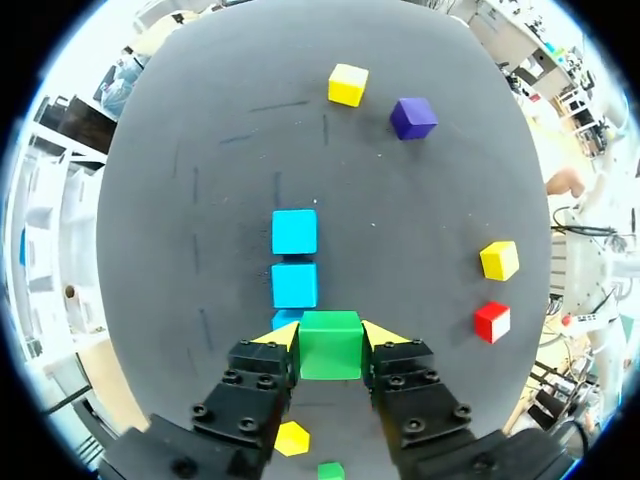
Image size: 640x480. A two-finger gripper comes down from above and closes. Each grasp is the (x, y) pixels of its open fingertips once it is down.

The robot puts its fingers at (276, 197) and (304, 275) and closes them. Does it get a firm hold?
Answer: No

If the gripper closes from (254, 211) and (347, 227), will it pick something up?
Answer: Yes

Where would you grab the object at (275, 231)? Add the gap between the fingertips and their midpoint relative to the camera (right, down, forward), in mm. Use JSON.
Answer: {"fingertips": [[265, 234], [330, 233]], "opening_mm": 52, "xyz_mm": [-25, -8, 165]}

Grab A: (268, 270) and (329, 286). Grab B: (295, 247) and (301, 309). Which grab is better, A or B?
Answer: A

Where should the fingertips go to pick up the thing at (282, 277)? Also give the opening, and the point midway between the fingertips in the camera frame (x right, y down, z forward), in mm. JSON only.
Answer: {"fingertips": [[265, 281], [330, 281]], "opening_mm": 52, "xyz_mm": [-25, 30, 164]}

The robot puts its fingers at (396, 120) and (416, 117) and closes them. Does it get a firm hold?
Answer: No

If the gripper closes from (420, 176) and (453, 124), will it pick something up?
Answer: No

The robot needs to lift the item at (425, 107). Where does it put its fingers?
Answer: [[374, 129], [444, 133]]

